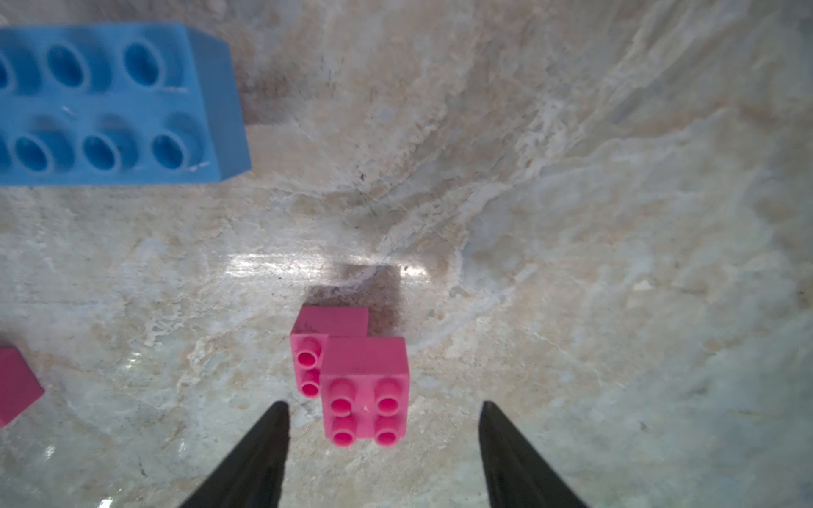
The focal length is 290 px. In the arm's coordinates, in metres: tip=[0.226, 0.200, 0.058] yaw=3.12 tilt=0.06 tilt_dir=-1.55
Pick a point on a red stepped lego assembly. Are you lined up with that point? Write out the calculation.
Red stepped lego assembly: pixel (348, 365)
Going straight down, the gripper lands at: (390, 403)
Error right in the image: about -0.015 m
Error up in the image: about 0.011 m
Image right, in the arm's axes = (cos(yaw), sin(yaw)) = (cos(3.12), sin(3.12)) = (-1.000, 0.022)
Image up, in the arm's axes = (-sin(yaw), cos(yaw)) = (-0.022, -1.000)
Move = error right * image right + error up * image up = -0.015 * (-1.000, 0.022) + 0.011 * (-0.022, -1.000) = (0.015, -0.011) m
Goal = tip + move = (0.226, 0.200) + (0.015, -0.011) = (0.241, 0.189) m
Distance to move = sqrt(0.015^2 + (-0.011)^2) = 0.019 m
Lined up (within 0.02 m)? 0.019 < 0.02, so yes
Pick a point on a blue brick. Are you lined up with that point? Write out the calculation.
Blue brick: pixel (120, 101)
Going straight down, the gripper lands at: (390, 403)
Error right in the image: about -0.063 m
Error up in the image: about 0.089 m
Image right, in the arm's axes = (cos(yaw), sin(yaw)) = (cos(3.12), sin(3.12)) = (-1.000, 0.022)
Image up, in the arm's axes = (-sin(yaw), cos(yaw)) = (-0.022, -1.000)
Move = error right * image right + error up * image up = -0.063 * (-1.000, 0.022) + 0.089 * (-0.022, -1.000) = (0.061, -0.090) m
Goal = tip + move = (0.226, 0.200) + (0.061, -0.090) = (0.287, 0.110) m
Distance to move = sqrt(0.061^2 + (-0.090)^2) = 0.109 m
Lined up (within 0.02 m)? 0.109 >= 0.02, so no
